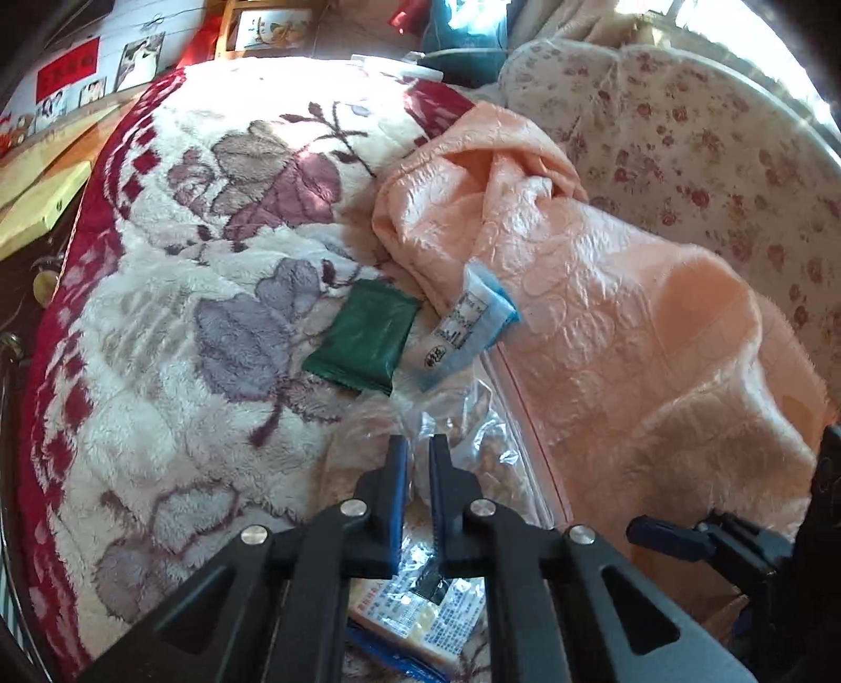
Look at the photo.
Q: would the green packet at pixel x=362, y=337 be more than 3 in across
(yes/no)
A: No.
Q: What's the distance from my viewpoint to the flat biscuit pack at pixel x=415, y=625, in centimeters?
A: ~9.7 cm.
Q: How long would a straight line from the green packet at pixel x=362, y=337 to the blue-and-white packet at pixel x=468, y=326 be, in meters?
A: ~0.066 m.
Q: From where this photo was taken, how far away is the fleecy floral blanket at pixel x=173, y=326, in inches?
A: ~6.3 in.
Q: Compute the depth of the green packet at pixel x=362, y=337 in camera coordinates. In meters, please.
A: ~0.200 m.
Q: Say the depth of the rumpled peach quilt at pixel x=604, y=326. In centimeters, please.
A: ~16.9 cm.
